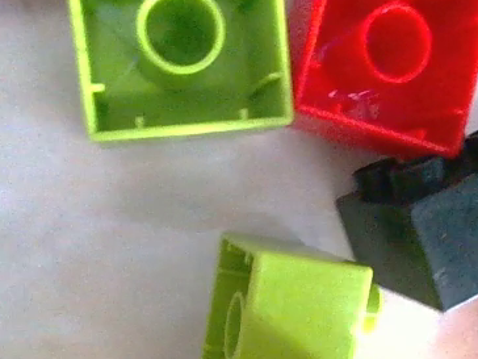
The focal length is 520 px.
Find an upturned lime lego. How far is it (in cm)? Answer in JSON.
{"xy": [177, 34], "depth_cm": 8.9}
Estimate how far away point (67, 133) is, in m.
0.096
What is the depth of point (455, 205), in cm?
8.2
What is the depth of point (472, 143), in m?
0.091
